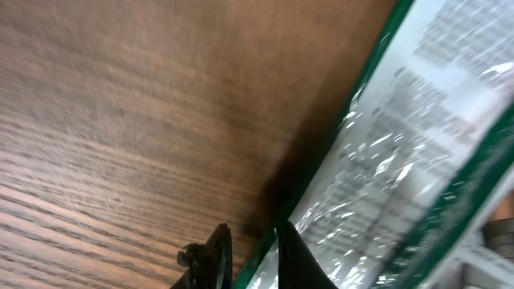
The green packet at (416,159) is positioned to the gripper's right.
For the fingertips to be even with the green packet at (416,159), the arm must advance 2.0 centimeters.
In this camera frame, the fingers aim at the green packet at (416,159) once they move up.
